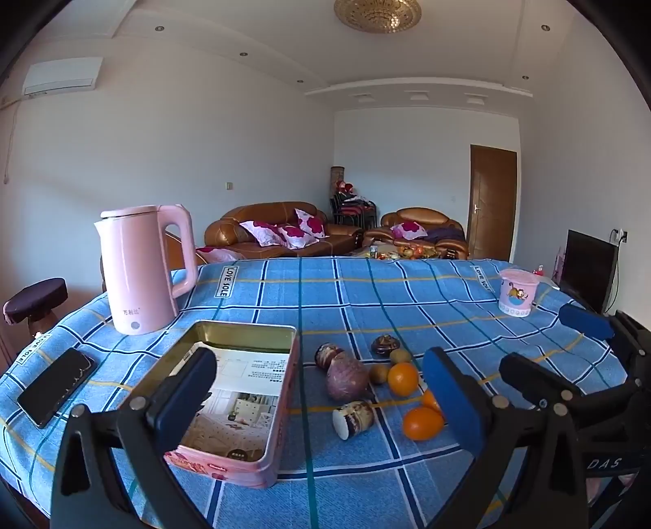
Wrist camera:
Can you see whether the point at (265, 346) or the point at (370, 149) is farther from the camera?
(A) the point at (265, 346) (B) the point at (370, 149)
B
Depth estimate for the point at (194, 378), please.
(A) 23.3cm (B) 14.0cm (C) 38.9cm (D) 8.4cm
D
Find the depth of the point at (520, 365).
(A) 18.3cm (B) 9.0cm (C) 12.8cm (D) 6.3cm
B
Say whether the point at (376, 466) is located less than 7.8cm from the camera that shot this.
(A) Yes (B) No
B
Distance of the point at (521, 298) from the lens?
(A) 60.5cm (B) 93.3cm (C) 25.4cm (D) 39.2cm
D
